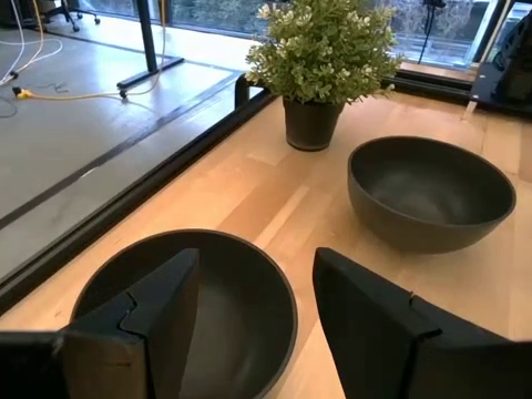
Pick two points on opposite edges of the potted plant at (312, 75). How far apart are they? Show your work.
Actual size ≈ 17.8 cm
Endpoints: (246, 75), (390, 75)
Size in the image = 390 - 246 = 144 px
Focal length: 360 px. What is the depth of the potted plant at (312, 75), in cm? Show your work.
Distance = focal length · actual size / size in the image = 360 · 17.8 / 144 = 44.5 cm
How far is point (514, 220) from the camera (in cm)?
41.9
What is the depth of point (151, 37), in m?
2.916
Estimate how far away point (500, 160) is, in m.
0.514
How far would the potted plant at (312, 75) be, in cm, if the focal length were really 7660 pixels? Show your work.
Distance = focal length · actual size / size in the image = 7660 · 17.8 / 144 = 946.9 cm
